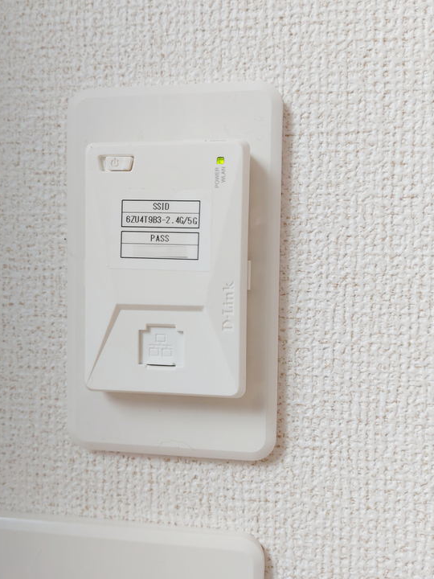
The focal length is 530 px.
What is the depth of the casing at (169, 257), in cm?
16.6
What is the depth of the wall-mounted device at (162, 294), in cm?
16.6
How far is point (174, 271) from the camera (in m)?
0.159
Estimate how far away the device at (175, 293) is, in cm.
16.6
